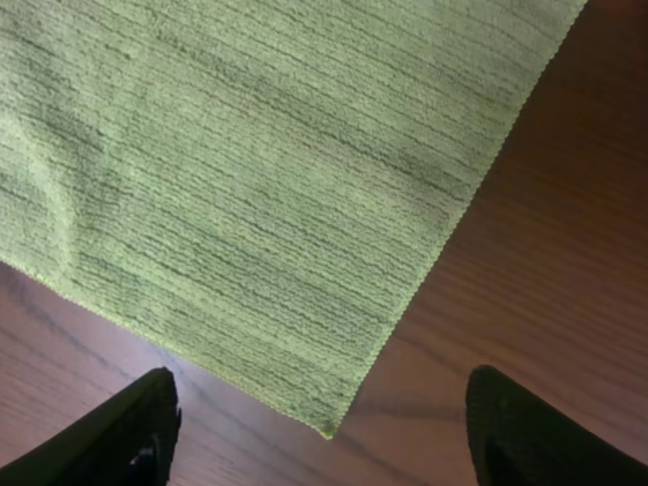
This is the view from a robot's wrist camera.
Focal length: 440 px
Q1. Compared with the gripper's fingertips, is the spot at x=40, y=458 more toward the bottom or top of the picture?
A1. bottom

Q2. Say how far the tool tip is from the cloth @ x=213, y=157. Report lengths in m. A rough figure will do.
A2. 0.14 meters

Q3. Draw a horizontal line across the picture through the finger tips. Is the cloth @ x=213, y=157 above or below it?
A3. above

